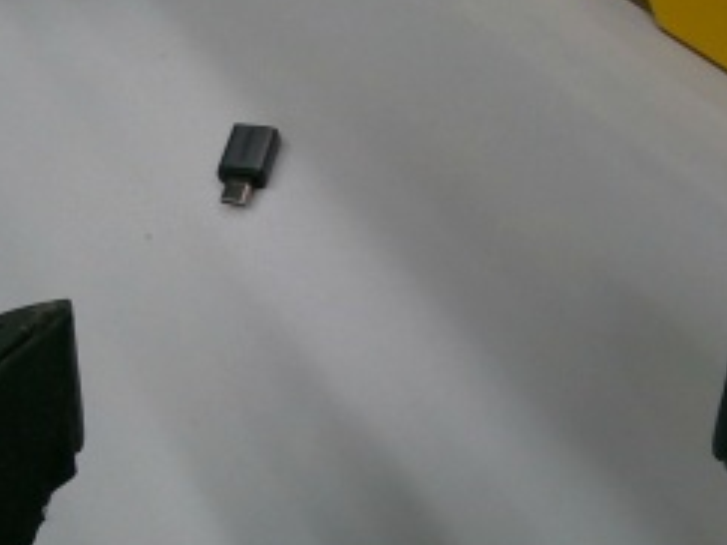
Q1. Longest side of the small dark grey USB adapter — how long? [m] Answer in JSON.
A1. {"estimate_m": 0.026}

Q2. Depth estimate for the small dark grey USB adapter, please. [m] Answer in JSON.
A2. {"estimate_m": 0.191}

